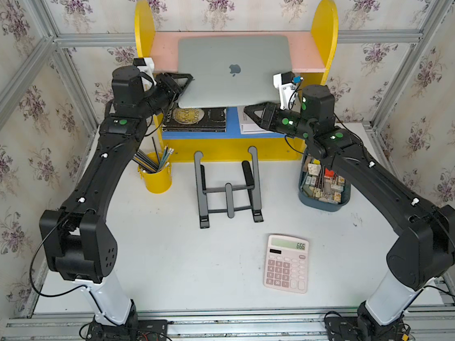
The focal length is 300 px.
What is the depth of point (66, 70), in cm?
102.2
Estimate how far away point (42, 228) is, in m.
0.455
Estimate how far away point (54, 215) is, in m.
0.458
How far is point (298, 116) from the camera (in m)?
0.676
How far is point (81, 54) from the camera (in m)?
1.034
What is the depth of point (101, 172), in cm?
52.0
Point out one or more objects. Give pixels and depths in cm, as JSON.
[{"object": "pink calculator", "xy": [289, 252], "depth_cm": 86.5}, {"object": "yellow pencil cup", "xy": [159, 182], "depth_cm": 100.8}]
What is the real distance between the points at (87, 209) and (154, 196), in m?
0.546
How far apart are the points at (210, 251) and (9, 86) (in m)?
0.716
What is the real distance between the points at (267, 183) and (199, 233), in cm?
29.1
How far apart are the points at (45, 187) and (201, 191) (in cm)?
50.5
